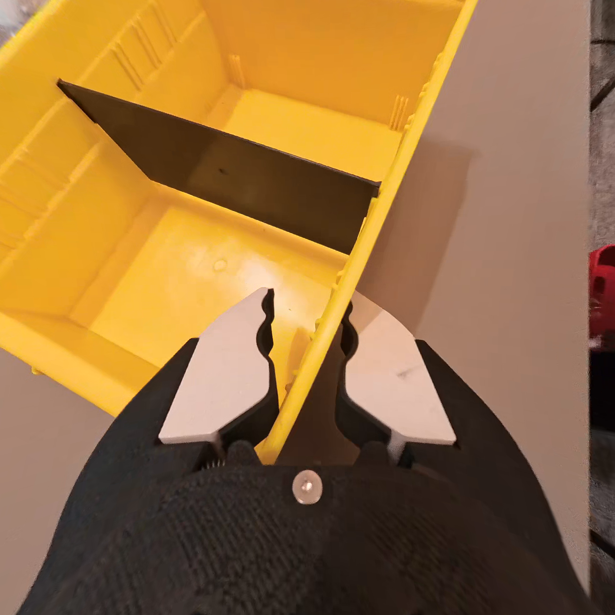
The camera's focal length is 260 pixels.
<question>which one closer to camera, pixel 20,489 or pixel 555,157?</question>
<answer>pixel 20,489</answer>
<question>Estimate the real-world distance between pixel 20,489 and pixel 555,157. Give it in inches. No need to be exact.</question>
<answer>18 inches</answer>
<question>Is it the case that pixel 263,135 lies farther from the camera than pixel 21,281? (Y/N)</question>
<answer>Y</answer>
